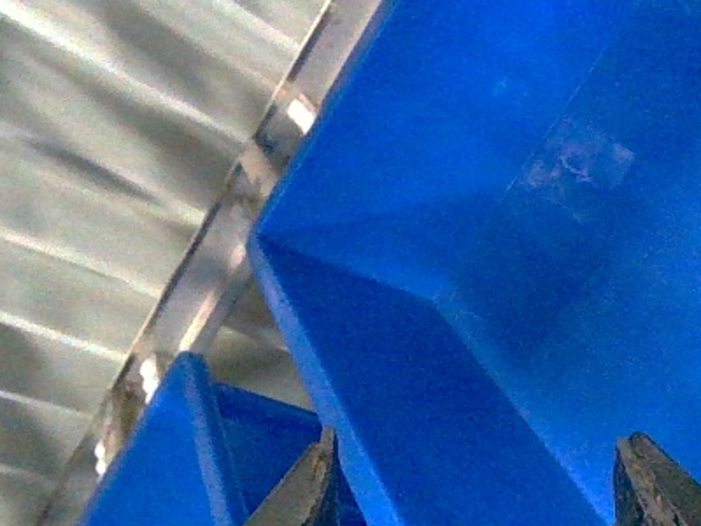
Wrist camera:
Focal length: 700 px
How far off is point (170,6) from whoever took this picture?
~1.080 m
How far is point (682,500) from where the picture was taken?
~0.076 m
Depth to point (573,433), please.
~0.418 m
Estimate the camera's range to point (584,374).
~0.428 m
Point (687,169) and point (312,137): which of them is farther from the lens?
point (312,137)
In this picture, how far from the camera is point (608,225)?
~0.455 m
